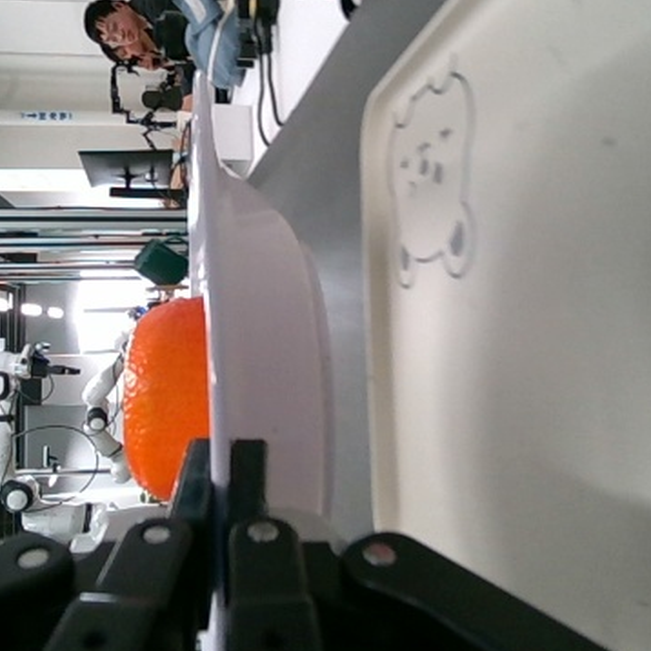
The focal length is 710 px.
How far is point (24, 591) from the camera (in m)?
0.103
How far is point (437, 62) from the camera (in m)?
0.323
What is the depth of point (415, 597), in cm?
10.0
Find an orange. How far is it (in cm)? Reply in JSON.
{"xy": [164, 402], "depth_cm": 19.9}
